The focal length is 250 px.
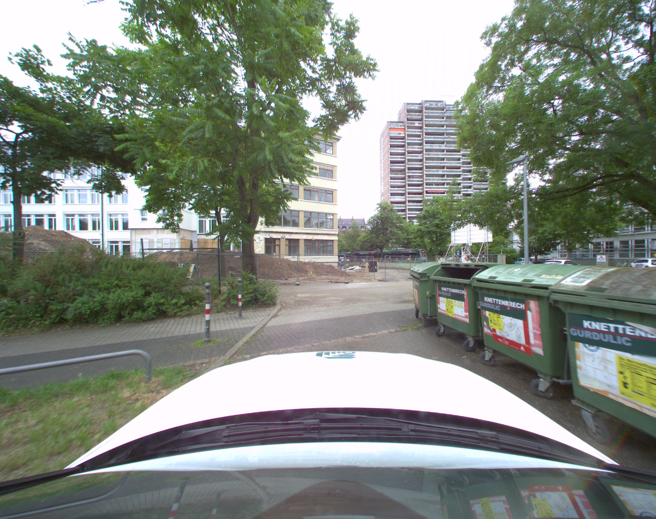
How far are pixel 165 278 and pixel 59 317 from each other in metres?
2.18

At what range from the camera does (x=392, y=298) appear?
10.2 metres

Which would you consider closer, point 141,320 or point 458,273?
point 458,273

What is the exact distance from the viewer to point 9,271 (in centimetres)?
548

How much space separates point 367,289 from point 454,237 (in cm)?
2261

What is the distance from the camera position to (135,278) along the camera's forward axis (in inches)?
249

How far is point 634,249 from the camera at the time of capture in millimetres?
37024

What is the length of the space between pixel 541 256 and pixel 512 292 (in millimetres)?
64391

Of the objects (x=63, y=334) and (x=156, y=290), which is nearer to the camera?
(x=63, y=334)

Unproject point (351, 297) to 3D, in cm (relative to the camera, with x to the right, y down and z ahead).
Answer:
(81, 166, 1046)

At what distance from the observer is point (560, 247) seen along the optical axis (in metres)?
47.6

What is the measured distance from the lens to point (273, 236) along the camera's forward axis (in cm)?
3471

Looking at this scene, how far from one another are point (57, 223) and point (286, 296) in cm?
4963

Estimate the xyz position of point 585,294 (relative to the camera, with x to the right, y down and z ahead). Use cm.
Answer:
(212, 30, 206)

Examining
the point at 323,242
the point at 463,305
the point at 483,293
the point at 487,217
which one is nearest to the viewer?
the point at 483,293

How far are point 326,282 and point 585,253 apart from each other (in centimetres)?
5311

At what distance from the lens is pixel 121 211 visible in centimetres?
3829

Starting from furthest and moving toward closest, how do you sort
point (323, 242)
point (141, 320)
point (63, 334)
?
point (323, 242), point (141, 320), point (63, 334)

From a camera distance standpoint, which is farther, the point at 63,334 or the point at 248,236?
the point at 248,236

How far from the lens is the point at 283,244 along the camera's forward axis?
3547 centimetres

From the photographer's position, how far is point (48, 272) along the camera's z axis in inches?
227

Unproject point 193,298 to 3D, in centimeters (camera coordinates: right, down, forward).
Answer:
(-418, 121, 736)

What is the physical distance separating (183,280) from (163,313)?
966mm
